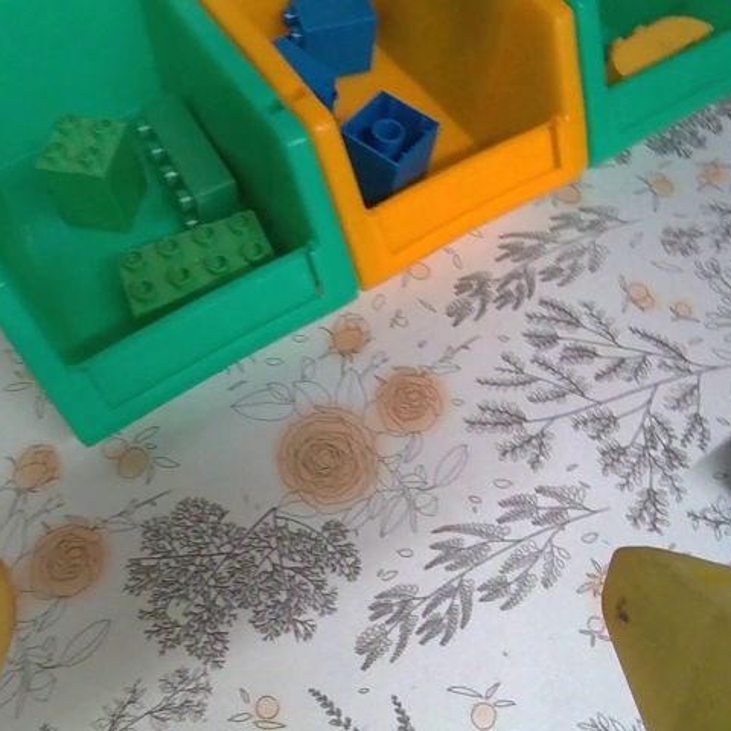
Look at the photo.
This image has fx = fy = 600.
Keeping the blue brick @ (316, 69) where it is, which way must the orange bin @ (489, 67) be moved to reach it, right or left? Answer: Left
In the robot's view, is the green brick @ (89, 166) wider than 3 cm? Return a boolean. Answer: True
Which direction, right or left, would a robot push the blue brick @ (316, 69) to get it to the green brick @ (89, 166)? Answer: Left
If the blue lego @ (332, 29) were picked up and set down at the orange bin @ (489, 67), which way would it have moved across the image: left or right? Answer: Right
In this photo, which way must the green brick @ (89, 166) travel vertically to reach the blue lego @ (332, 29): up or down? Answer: Up
